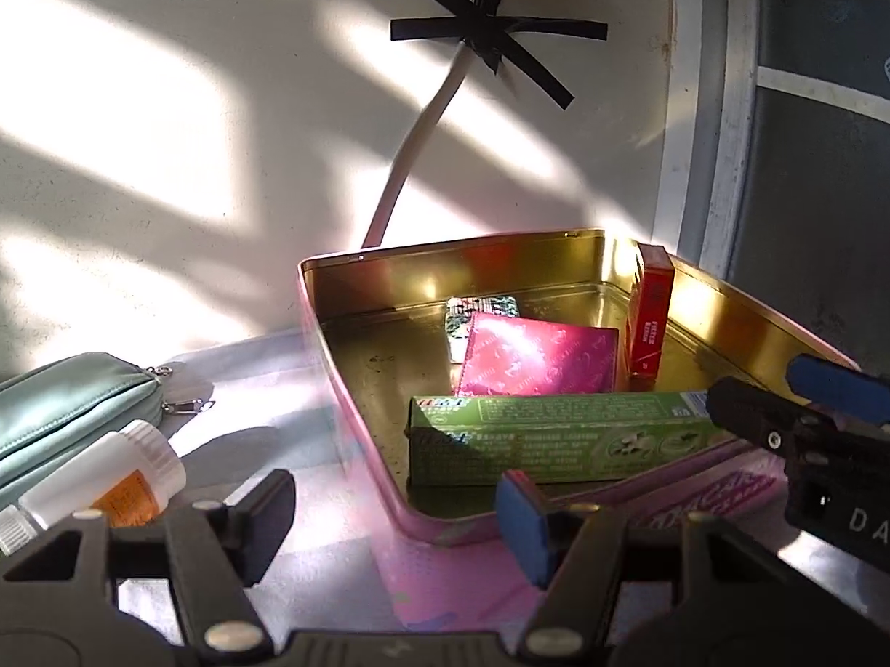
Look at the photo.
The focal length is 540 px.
Suppose the magenta packet at column 539, row 357 and the white bottle at column 94, row 487 trade spots. Would the magenta packet at column 539, row 357 then be the one farther left in the image?
=> yes
To grab the magenta packet at column 539, row 357 from the side while staying clear of the teal pouch, approach from its right or left side, camera's view?
=> right
Drag the teal pouch horizontally toward the nearest side edge of the frame. Which of its sides is at the front, left or right?
=> left
